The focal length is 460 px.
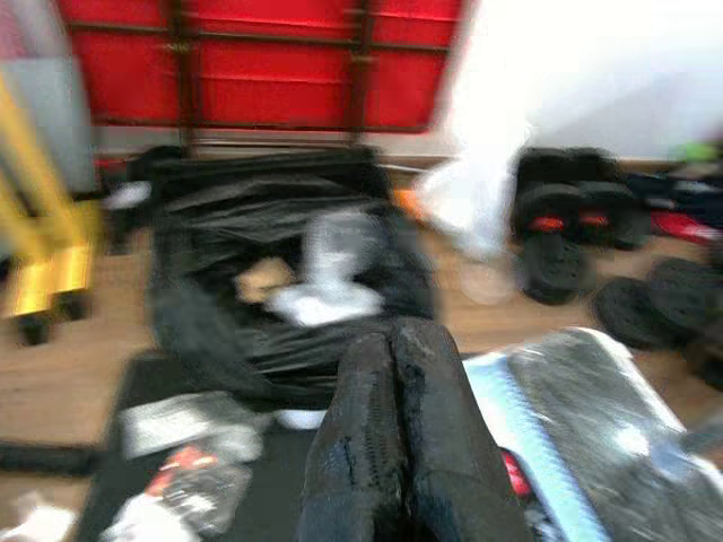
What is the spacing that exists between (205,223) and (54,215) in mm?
371

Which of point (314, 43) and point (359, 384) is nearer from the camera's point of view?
point (359, 384)

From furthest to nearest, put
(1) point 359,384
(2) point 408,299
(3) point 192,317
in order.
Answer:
(2) point 408,299, (3) point 192,317, (1) point 359,384

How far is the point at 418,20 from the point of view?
100.2 cm

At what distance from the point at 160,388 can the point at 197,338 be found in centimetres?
25.0

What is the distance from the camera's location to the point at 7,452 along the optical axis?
2.445 ft

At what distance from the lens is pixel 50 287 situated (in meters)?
0.944

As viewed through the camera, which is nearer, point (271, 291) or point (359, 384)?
point (359, 384)

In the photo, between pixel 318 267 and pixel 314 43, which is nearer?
pixel 318 267

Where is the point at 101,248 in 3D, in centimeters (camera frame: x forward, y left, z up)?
(107.6, 62.4, 5.2)

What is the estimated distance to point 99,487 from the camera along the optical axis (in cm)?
76.9

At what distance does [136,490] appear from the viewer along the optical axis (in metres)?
0.766

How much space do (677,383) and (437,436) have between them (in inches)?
49.41

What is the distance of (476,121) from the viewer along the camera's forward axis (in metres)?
1.164

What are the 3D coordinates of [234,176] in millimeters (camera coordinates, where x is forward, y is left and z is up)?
(867, 248, 178)

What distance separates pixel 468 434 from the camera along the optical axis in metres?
0.065

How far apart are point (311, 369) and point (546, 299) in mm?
664

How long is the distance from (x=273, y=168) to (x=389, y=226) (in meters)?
0.248

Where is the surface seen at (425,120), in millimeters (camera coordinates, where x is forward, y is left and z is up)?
(1195, -156, 393)

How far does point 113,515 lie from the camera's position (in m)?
0.741

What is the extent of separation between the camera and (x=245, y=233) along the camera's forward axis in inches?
32.90

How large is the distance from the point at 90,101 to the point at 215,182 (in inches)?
16.19

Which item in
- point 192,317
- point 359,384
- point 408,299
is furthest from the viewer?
point 408,299
